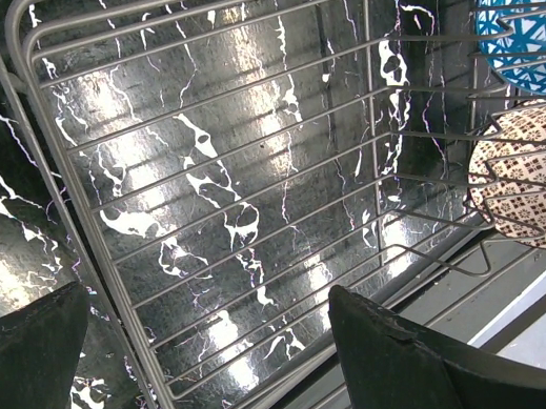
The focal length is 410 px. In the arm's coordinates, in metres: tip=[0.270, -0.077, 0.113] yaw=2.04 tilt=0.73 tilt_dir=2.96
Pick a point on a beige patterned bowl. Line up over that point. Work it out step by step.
Beige patterned bowl: at (520, 201)
Going straight down, the gripper lands at: (127, 226)
Error right in the image ≈ 0.322 m
Error up in the image ≈ -0.005 m (as if seen from straight overhead; perspective puts the point's pixel above the landing spot)
Image right, in the arm's axes = (cos(yaw), sin(yaw)) = (cos(2.04), sin(2.04)) = (-0.452, 0.892)
Image up, in the arm's axes = (-sin(yaw), cos(yaw)) = (-0.892, -0.452)
Move = error right * image right + error up * image up = 0.322 * (-0.452, 0.892) + (-0.005) * (-0.892, -0.452) = (-0.141, 0.289) m
New position = tip + move = (0.270, -0.077) + (-0.141, 0.289) = (0.129, 0.212) m
Distance to move = sqrt((-0.141)^2 + 0.289^2) = 0.322 m
Lined up already (within 0.02 m)? 0.322 >= 0.02, so no
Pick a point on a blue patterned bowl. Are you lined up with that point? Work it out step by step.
Blue patterned bowl: at (531, 37)
Going straight down, the gripper lands at: (127, 226)
Error right in the image ≈ 0.259 m
Error up in the image ≈ 0.113 m
Image right, in the arm's axes = (cos(yaw), sin(yaw)) = (cos(2.04), sin(2.04)) = (-0.452, 0.892)
Image up, in the arm's axes = (-sin(yaw), cos(yaw)) = (-0.892, -0.452)
Move = error right * image right + error up * image up = 0.259 * (-0.452, 0.892) + 0.113 * (-0.892, -0.452) = (-0.218, 0.180) m
New position = tip + move = (0.270, -0.077) + (-0.218, 0.180) = (0.052, 0.103) m
Distance to move = sqrt((-0.218)^2 + 0.180^2) = 0.283 m
Lined up (within 0.02 m)? 0.283 >= 0.02, so no
